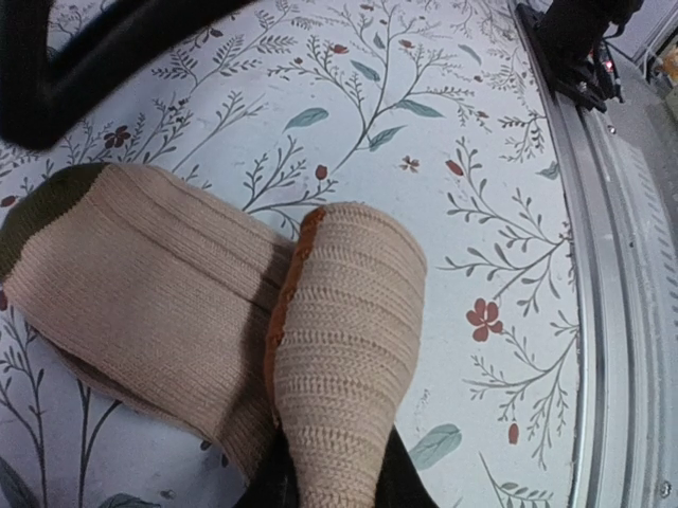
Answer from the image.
### If the goal is clearance from the brown sock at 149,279, is the correct sideways move for the gripper right or left?
right

### Should the gripper translate right or left in the image frame to increase separation from the floral cloth at 295,106?
right

### The floral cloth at 295,106 stays where it is. Does the beige knit roll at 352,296 need to move up or down in the image to get there?
up

### Taking the brown sock as reference, does the beige knit roll lie to the right or left of it in the picture?
right

